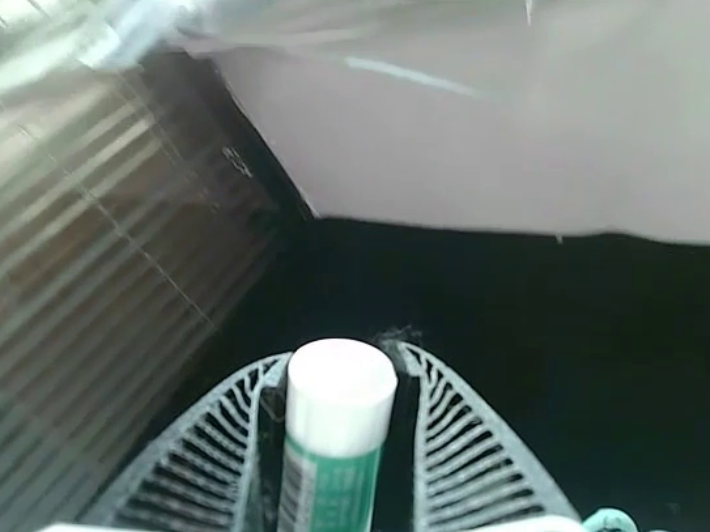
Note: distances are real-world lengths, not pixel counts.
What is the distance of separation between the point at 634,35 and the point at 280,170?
432 mm

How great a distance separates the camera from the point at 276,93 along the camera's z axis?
57.8cm

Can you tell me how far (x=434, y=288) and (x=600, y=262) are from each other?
0.147 metres

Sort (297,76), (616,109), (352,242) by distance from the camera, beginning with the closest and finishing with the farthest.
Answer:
(616,109) < (297,76) < (352,242)

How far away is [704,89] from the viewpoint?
34.5 centimetres

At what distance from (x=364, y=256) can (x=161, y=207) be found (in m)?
0.225

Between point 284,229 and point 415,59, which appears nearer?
point 415,59

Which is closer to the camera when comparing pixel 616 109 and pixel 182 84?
pixel 616 109

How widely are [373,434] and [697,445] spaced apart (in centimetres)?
31.8

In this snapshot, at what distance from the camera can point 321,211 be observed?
71.4 cm

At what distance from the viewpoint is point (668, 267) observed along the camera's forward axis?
1.448 feet

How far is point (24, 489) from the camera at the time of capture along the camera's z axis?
56.6cm

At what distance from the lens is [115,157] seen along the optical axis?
0.609 meters

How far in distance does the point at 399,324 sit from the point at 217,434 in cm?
44.1

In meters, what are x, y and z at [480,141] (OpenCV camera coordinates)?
(0.102, -0.101, 0.476)

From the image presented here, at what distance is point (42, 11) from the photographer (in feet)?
1.814

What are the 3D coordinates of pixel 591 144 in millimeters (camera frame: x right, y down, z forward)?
(169, -87, 419)

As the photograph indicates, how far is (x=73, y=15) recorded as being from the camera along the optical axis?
57.2cm

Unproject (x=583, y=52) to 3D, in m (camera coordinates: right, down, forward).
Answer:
(0.142, -0.133, 0.366)

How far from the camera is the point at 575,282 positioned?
47.1 cm

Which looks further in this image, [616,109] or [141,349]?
[141,349]

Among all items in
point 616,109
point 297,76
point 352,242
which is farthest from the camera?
point 352,242

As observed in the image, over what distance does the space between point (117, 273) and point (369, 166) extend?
0.282 meters
